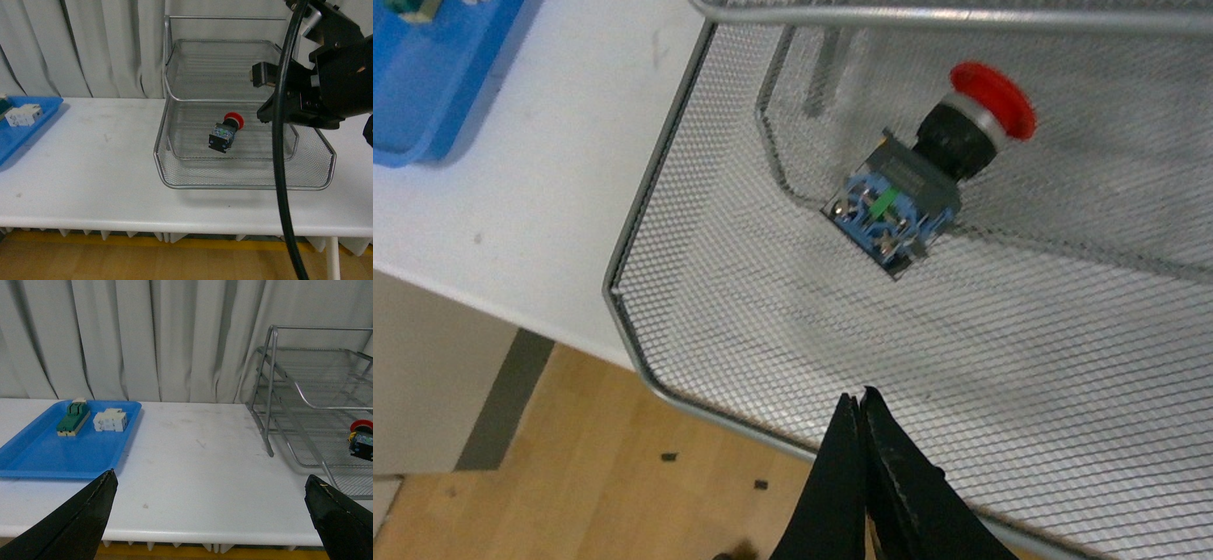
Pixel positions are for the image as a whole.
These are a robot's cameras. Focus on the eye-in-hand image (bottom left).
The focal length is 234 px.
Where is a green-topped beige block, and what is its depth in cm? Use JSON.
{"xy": [73, 417], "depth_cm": 60.8}
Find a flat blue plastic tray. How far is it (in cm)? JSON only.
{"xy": [41, 451], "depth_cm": 53.4}
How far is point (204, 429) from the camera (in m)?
0.63
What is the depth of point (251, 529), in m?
0.37
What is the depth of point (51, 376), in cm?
70.6
